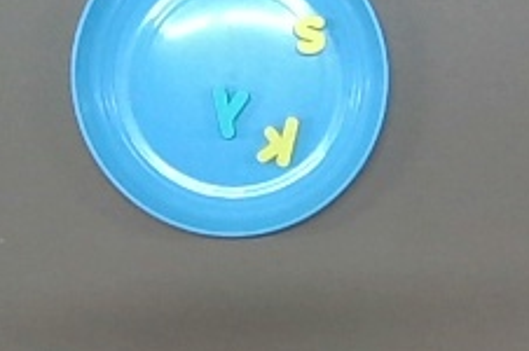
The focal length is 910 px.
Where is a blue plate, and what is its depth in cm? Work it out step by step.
Position in the image: (228, 69)
Edge pixels: (71, 77), (387, 77)
Apparent span = 387 - 71 = 316 px
Actual span ≈ 19.8 cm
Distance = focal length * actual span / apparent span = 910 * 19.8 / 316 = 57.0 cm
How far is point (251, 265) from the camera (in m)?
0.613
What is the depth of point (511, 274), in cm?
62.0
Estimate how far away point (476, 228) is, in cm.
61.4
